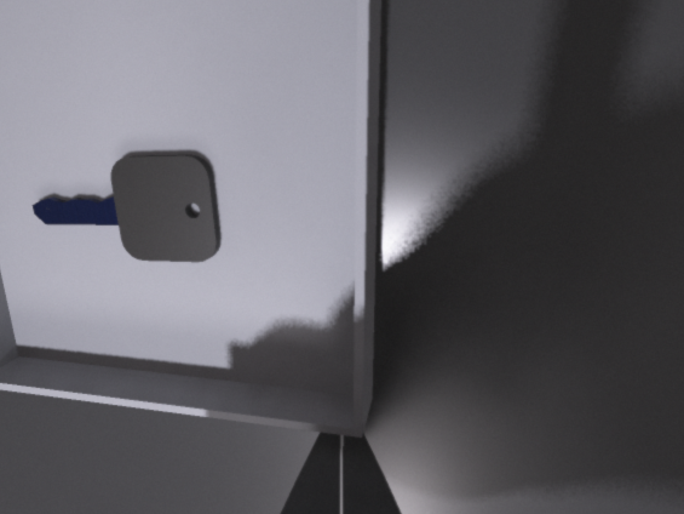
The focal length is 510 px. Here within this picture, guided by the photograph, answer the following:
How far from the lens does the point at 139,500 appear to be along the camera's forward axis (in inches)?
6.78

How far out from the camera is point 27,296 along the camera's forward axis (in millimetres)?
152

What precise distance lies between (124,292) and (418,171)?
0.090 meters

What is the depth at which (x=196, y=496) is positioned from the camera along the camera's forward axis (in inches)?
6.55

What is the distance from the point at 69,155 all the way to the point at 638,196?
0.142 m

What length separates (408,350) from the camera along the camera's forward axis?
13.6 centimetres

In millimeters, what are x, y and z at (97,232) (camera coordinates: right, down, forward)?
(-68, -7, 141)

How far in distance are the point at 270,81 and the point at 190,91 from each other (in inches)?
0.82

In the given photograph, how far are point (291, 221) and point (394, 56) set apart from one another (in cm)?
4.6

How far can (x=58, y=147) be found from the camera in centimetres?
13.5

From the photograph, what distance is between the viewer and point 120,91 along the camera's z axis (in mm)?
127

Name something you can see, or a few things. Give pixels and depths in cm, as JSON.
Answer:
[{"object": "tray", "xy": [155, 76], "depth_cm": 12.4}, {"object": "key", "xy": [151, 207], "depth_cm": 13.1}]

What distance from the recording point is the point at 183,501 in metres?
0.168

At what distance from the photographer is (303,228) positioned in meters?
0.128

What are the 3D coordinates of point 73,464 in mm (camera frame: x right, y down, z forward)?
(-93, 72, 174)
